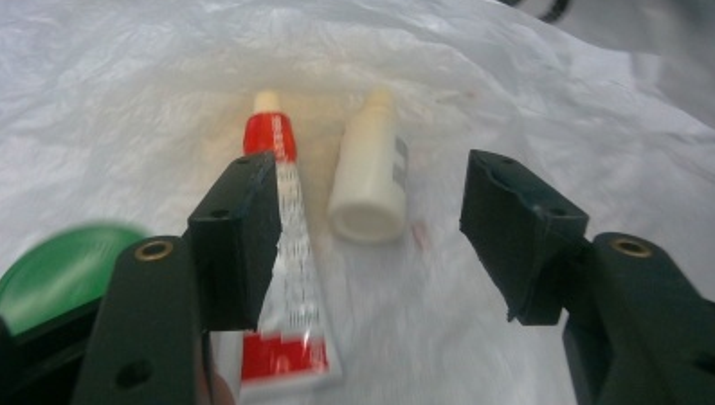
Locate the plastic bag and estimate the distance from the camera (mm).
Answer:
(132, 99), 202 mm

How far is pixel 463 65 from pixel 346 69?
6.9 cm

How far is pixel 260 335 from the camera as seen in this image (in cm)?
13.5

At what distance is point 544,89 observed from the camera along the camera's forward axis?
227 mm

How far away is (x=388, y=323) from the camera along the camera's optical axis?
0.146 m

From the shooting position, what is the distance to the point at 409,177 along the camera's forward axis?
187 millimetres

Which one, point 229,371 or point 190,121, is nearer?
point 229,371

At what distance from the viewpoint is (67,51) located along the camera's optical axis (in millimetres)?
220

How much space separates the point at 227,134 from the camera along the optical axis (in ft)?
0.634

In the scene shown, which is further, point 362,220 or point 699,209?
point 699,209

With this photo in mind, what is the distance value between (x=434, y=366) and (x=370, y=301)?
0.107 ft

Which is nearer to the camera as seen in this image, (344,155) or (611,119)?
(344,155)

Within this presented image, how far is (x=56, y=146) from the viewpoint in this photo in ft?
0.589

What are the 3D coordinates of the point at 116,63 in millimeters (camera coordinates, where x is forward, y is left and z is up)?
(217, 135, 78)

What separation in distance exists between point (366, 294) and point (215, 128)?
113mm

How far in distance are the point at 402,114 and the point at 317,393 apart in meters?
0.143

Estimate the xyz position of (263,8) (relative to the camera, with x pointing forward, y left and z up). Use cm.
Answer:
(26.1, 6.3, 13.0)

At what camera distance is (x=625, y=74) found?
230mm
